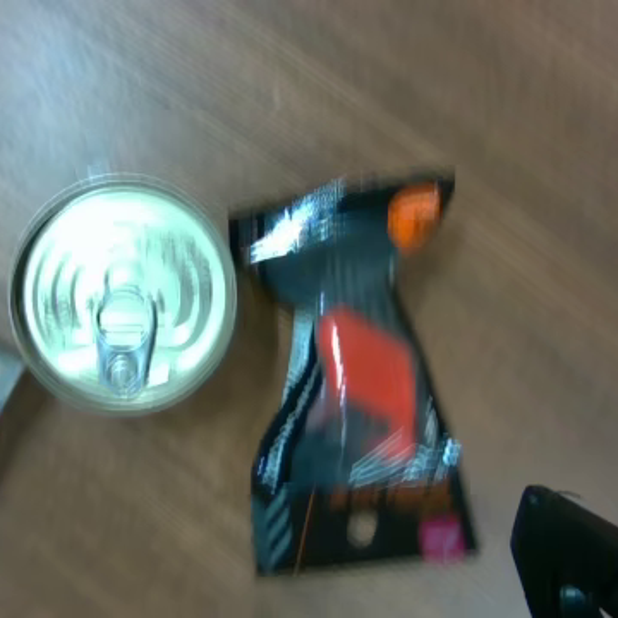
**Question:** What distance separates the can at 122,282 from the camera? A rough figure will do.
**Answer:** That's 7 in.

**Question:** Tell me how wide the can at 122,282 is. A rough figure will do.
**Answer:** Looks like 3 in.

